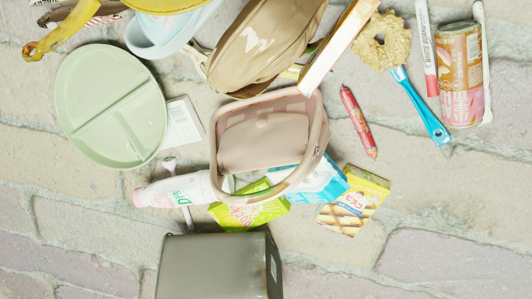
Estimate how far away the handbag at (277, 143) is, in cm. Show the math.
Edge pixels: (209, 138), (329, 138)
Physical size parallel to the image plane ≈ 18.1 cm
Size in the image = 329 - 209 = 120 px
Focal length ≈ 380 px
Distance from the camera = focal length · physical size / size in the image = 380 · 18.1 / 120 = 57.3 cm
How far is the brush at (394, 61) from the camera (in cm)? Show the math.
Edge pixels: (358, 35), (451, 139)
Physical size parallel to the image plane ≈ 21.4 cm
Size in the image = √((451 - 358)² + (139 - 35)²) = 140 px
Distance from the camera = focal length · physical size / size in the image = 380 · 21.4 / 140 = 58.1 cm
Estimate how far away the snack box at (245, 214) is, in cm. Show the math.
Edge pixels: (221, 227), (284, 196)
Physical size parallel to the image plane ≈ 14.3 cm
Size in the image = √((284 - 221)² + (227 - 196)²) = 70 px
Distance from the camera = focal length · physical size / size in the image = 380 · 14.3 / 70 = 77.6 cm
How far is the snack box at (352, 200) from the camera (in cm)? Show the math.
Edge pixels: (370, 172), (332, 230)
Physical size parallel to the image plane ≈ 13.1 cm
Size in the image = √((370 - 332)² + (230 - 172)²) = 69 px
Distance from the camera = focal length · physical size / size in the image = 380 · 13.1 / 69 = 72.1 cm
